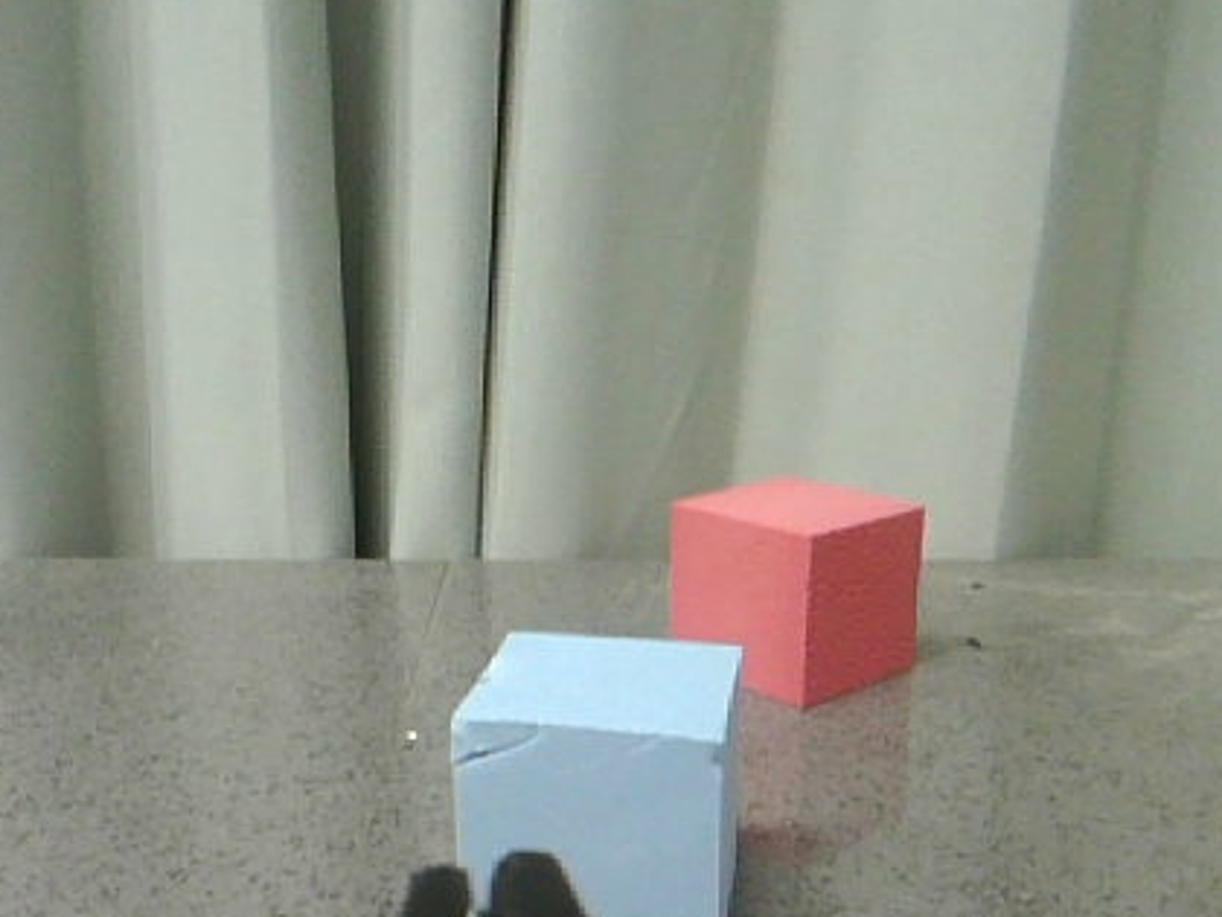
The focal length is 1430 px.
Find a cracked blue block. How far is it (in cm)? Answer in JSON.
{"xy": [592, 740], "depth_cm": 31.2}
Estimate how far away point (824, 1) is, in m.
0.592
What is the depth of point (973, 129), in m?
0.587
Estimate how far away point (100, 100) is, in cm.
62.2
